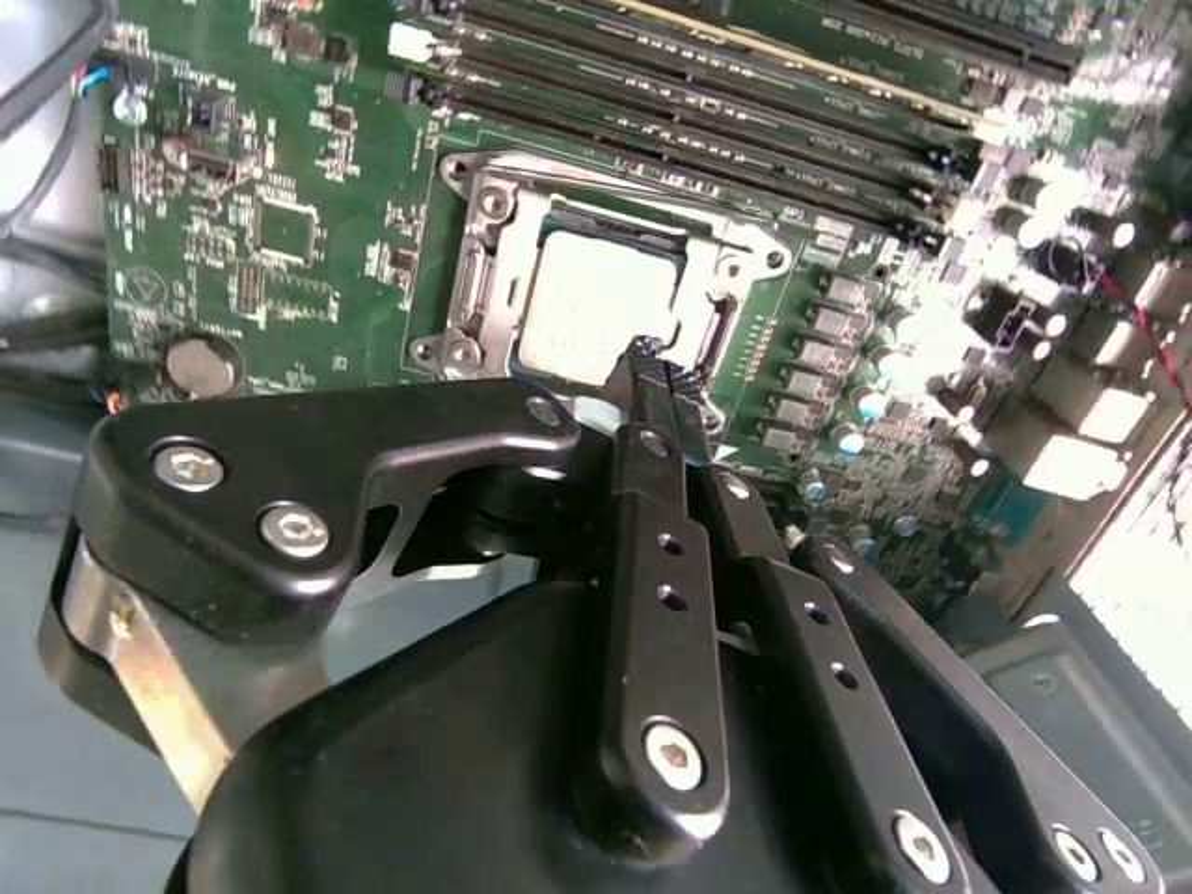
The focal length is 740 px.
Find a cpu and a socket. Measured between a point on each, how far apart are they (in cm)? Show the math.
Cpu: pixel (600, 304), depth: about 21.5 cm
Socket: pixel (488, 261), depth: about 21.1 cm
Gap across the image: about 3.4 cm
Depth gap = 21.5 - 21.1 = 0.4 cm
Total distance = sqrt(gap across the image^2 + depth gap^2) = sqrt(3.4^2 + 0.4^2) = 3.4 cm
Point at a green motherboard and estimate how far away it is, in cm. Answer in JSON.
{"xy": [282, 207], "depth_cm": 20.9}
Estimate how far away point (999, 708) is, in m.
0.095
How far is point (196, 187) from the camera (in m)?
0.206
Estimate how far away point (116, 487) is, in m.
0.066
